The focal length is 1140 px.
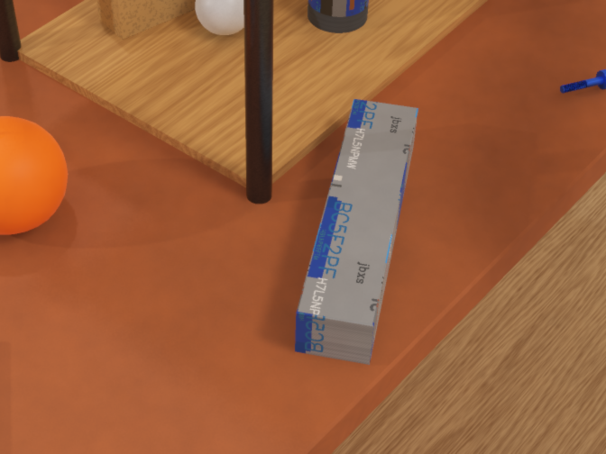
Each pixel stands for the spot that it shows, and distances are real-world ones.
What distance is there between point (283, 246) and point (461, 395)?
863mm

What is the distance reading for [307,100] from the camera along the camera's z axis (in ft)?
2.657

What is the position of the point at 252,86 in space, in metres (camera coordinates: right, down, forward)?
(-0.030, -0.083, 0.677)

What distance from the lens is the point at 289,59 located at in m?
0.842

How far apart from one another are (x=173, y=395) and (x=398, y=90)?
310 mm

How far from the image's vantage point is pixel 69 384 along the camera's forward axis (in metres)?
0.641

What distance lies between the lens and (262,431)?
62.3 centimetres

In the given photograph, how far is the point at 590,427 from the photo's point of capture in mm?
1496

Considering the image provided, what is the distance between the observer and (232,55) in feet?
2.771

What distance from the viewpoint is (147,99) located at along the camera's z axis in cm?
80.6

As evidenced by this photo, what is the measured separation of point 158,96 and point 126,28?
0.075 metres

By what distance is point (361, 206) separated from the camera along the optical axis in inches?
27.38

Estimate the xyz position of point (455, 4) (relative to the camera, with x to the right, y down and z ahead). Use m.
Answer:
(0.120, -0.175, 0.897)

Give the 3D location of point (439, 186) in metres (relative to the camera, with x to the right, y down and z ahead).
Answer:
(0.091, -0.027, 0.762)

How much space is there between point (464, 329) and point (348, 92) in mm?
848

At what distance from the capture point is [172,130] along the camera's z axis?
784 mm
